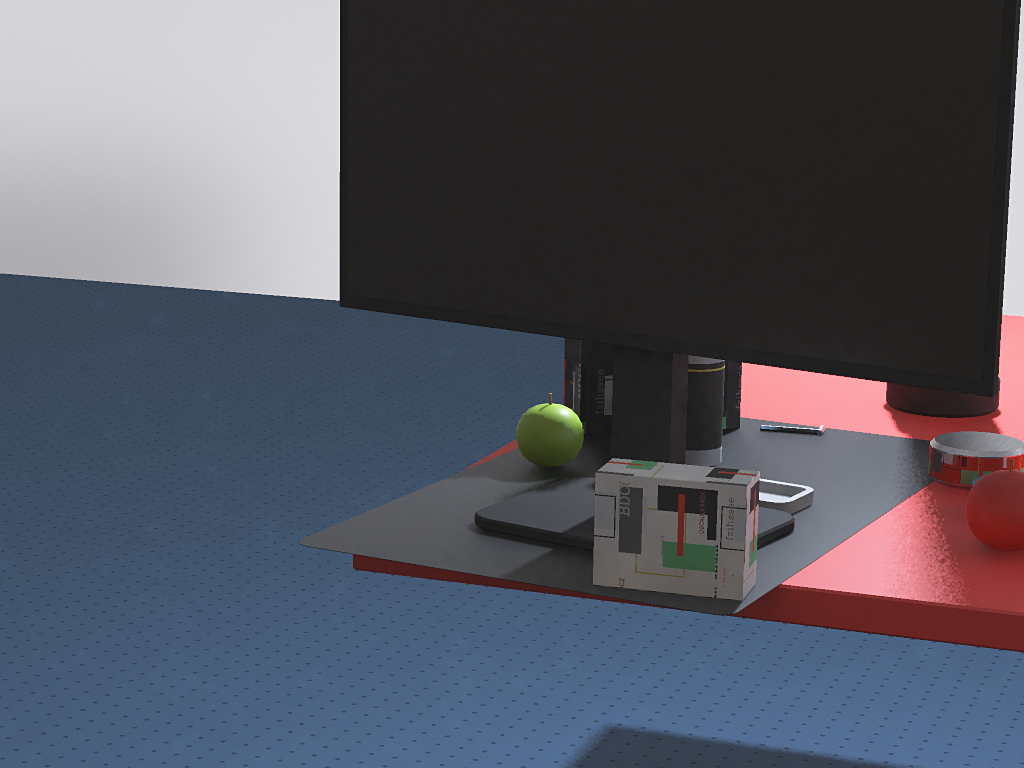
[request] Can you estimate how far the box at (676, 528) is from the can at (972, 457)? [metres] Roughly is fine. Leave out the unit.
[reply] 0.4
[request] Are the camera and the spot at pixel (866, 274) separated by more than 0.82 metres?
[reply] yep
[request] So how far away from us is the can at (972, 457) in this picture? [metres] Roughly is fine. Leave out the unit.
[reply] 2.0
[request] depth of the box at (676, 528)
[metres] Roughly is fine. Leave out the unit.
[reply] 1.7
